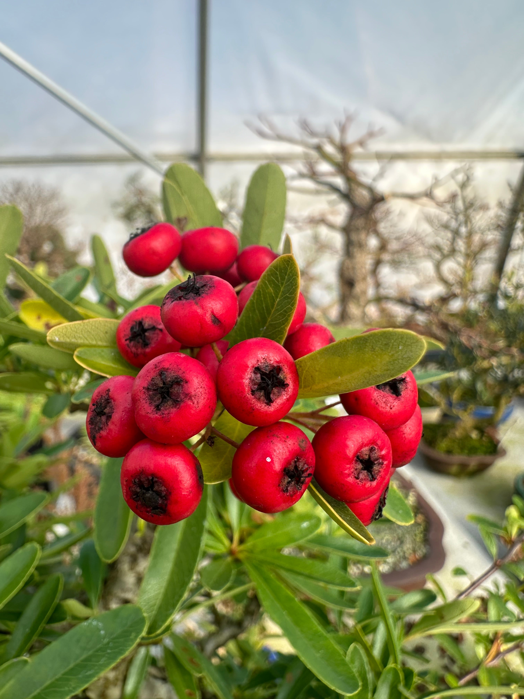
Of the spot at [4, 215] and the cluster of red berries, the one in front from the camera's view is the cluster of red berries.
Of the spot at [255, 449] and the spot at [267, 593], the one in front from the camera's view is the spot at [255, 449].
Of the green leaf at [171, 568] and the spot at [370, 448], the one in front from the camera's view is the spot at [370, 448].
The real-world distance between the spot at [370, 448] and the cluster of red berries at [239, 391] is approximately 1.3 cm.
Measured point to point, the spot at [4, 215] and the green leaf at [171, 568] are 5.3 cm apart.
